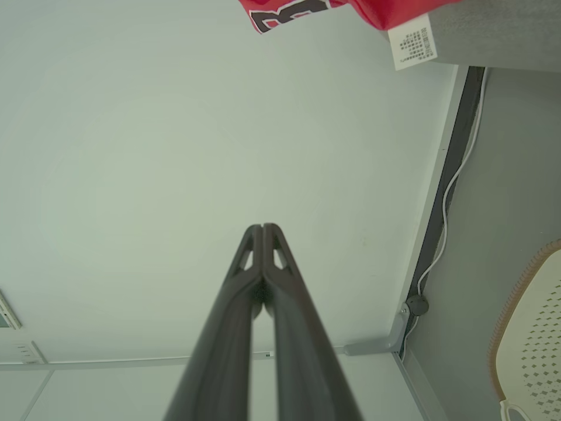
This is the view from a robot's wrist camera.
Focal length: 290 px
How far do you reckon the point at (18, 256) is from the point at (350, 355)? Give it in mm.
946 millimeters
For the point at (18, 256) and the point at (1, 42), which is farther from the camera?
The point at (18, 256)
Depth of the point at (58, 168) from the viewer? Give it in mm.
554 millimeters
